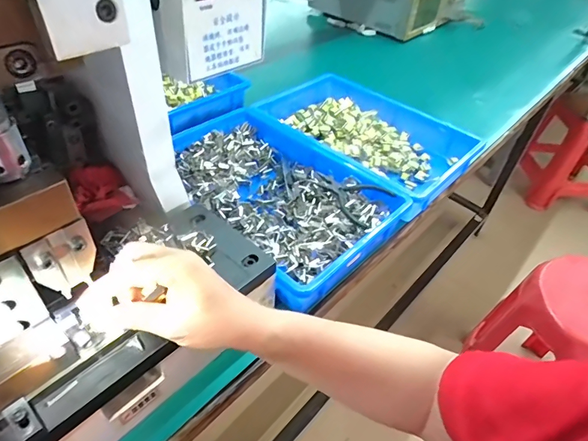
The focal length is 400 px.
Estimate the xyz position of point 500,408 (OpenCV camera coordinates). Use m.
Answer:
(0.149, 0.136, 0.288)

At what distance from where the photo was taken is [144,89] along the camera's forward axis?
16.08 inches

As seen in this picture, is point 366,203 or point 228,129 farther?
point 228,129

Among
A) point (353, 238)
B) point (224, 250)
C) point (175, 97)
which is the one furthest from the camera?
point (175, 97)

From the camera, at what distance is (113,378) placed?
0.336 meters

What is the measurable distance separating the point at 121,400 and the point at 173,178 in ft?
0.808

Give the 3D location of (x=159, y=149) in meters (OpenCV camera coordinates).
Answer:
(-0.153, -0.080, 0.459)

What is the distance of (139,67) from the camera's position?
1.291ft

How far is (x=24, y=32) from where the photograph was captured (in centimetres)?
19.9

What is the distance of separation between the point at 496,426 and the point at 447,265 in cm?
138.6

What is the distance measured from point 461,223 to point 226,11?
1382mm

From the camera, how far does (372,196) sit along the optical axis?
1.966ft

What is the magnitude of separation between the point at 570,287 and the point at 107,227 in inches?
37.17

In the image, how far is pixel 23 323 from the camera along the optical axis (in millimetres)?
264

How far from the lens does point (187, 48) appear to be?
0.400 meters

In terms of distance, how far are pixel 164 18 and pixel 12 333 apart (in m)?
0.304

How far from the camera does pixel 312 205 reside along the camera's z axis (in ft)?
1.955

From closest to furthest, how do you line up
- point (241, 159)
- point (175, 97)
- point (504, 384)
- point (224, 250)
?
point (504, 384)
point (224, 250)
point (241, 159)
point (175, 97)

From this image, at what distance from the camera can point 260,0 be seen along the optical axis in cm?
43.0

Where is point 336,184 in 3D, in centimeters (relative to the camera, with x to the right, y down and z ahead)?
(6.2, -5.3, 58.8)

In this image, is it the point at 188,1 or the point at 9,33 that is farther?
the point at 188,1

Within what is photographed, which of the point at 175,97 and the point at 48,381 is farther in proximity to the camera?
the point at 175,97

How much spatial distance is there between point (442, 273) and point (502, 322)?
61.0 cm
